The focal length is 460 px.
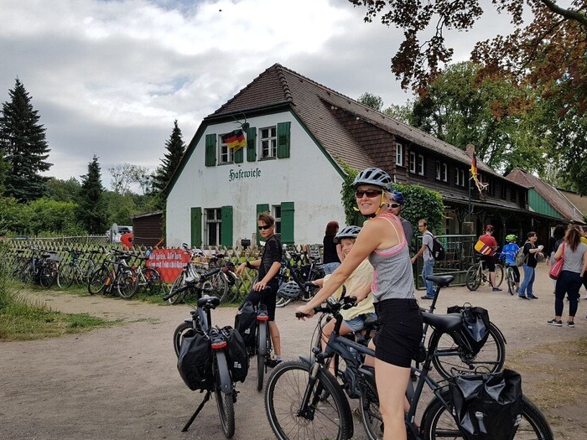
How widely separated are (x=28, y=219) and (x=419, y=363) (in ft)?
122

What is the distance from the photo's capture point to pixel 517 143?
41.3m

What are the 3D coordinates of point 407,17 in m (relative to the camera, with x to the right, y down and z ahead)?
(1.87, -3.31, 7.48)

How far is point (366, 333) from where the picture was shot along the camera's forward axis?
3.85m

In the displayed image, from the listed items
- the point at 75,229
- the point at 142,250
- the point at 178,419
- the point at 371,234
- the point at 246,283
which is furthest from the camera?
the point at 75,229

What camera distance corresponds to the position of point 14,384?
5.39 meters

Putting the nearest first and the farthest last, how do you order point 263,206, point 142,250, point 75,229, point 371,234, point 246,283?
point 371,234 < point 246,283 < point 142,250 < point 263,206 < point 75,229

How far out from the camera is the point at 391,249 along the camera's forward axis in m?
2.76

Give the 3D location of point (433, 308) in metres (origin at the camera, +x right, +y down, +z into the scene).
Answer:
(1.42, 0.89, 4.68)

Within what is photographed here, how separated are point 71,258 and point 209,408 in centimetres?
1291

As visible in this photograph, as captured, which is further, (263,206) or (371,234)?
(263,206)

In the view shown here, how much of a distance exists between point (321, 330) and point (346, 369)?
39 centimetres

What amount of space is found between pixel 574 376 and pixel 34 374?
652 cm

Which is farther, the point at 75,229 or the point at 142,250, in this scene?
the point at 75,229

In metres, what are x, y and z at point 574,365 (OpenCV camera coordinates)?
(3.60, 1.87, 5.87)

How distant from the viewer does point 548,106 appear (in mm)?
22600

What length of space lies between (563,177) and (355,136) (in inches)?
554

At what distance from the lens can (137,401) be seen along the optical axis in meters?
4.78

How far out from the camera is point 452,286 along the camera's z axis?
14.8m

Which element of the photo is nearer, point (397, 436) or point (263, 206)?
point (397, 436)

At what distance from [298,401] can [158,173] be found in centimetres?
4735

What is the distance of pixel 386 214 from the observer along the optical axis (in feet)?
9.36

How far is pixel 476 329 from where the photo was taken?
3.73 meters
